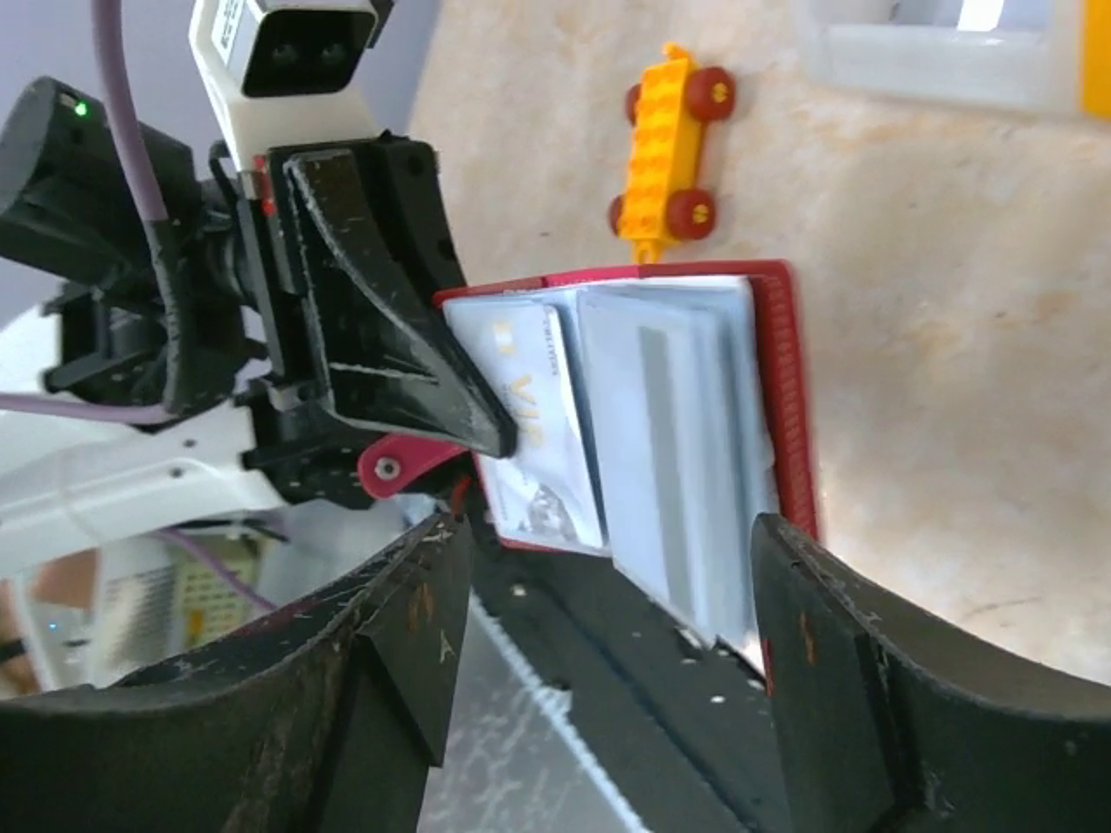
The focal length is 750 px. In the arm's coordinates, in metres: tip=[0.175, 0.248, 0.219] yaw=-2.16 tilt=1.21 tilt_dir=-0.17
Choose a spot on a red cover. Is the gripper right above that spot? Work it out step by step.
Red cover: at (769, 276)
Where the gripper would land: (1007, 531)
Gap right in the picture ≈ 0.013 m (measured in the arm's xy plane; from this camera angle, the point appears left of the landing spot)
Gap up in the picture ≈ 0.058 m
Picture right, in the arm's axes = (cos(yaw), sin(yaw)) = (cos(-2.16), sin(-2.16)) = (-0.556, -0.831)
Picture up, in the arm's axes = (-sin(yaw), cos(yaw)) = (0.831, -0.556)
Move = gap right × picture right + gap up × picture up = 0.013 × (-0.556, -0.831) + 0.058 × (0.831, -0.556) = (0.041, -0.043) m
New position = tip + move = (0.175, 0.248) + (0.041, -0.043) = (0.216, 0.205) m
Distance to move = √(0.041² + (-0.043)²) = 0.059 m
Lined up (within 0.02 m)? 0.059 ≥ 0.02, so no
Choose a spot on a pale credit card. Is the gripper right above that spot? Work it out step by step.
Pale credit card: at (509, 330)
Where the gripper would land: (1007, 531)
Gap right in the picture ≈ -0.091 m
Gap up in the picture ≈ 0.066 m
Picture right, in the arm's axes = (cos(yaw), sin(yaw)) = (cos(-2.16), sin(-2.16)) = (-0.556, -0.831)
Picture up, in the arm's axes = (-sin(yaw), cos(yaw)) = (0.831, -0.556)
Move = gap right × picture right + gap up × picture up = -0.091 × (-0.556, -0.831) + 0.066 × (0.831, -0.556) = (0.105, 0.039) m
New position = tip + move = (0.175, 0.248) + (0.105, 0.039) = (0.280, 0.287) m
Distance to move = √(0.105² + 0.039²) = 0.112 m
Lined up (within 0.02 m)? 0.112 ≥ 0.02, so no
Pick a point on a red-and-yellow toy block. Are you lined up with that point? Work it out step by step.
Red-and-yellow toy block: at (683, 96)
Where the gripper would land: (1007, 531)
Gap right in the picture ≈ -0.133 m
Gap up in the picture ≈ 0.228 m
Picture right, in the arm's axes = (cos(yaw), sin(yaw)) = (cos(-2.16), sin(-2.16)) = (-0.556, -0.831)
Picture up, in the arm's axes = (-sin(yaw), cos(yaw)) = (0.831, -0.556)
Move = gap right × picture right + gap up × picture up = -0.133 × (-0.556, -0.831) + 0.228 × (0.831, -0.556) = (0.263, -0.016) m
New position = tip + move = (0.175, 0.248) + (0.263, -0.016) = (0.438, 0.232) m
Distance to move = √(0.263² + (-0.016)²) = 0.263 m
Lined up (within 0.02 m)? 0.263 ≥ 0.02, so no
